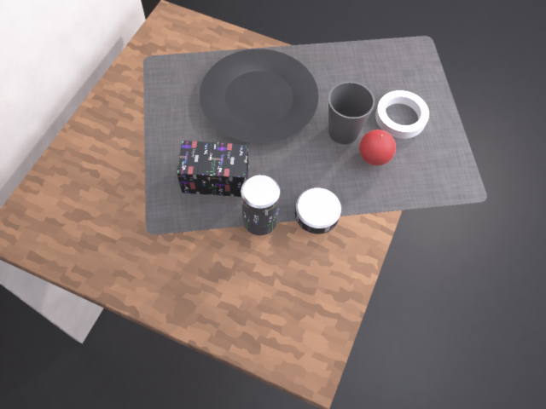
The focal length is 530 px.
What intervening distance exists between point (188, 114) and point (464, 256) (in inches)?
51.20

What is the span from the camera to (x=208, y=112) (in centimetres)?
110.3

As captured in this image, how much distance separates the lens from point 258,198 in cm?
89.1

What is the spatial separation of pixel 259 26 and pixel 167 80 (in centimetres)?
144.9

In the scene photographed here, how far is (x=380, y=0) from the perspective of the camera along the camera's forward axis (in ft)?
8.477

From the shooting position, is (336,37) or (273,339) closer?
(273,339)

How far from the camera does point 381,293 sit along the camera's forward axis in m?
1.901

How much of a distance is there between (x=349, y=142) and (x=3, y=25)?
68.1 cm

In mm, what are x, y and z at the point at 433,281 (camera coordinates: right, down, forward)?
(587, 282, 1927)

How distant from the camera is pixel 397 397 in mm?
1739

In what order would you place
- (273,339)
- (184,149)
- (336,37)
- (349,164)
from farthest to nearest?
(336,37) → (349,164) → (184,149) → (273,339)

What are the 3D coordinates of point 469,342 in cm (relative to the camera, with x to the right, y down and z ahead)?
(68.1, 48.0, 182.8)

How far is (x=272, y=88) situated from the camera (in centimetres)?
115.0

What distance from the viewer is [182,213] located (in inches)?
39.77

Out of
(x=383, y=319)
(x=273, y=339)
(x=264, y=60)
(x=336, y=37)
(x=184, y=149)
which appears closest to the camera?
(x=273, y=339)

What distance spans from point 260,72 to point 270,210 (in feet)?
1.315

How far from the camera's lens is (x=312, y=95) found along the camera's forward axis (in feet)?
3.711

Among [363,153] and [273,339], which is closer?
[273,339]

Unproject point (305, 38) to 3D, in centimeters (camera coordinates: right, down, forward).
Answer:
(15.3, -77.2, 245.5)

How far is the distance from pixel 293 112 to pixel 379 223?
0.993ft

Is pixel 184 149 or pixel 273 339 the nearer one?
pixel 273 339

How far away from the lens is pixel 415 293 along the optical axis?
1.904 metres

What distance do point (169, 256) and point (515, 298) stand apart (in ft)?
4.726
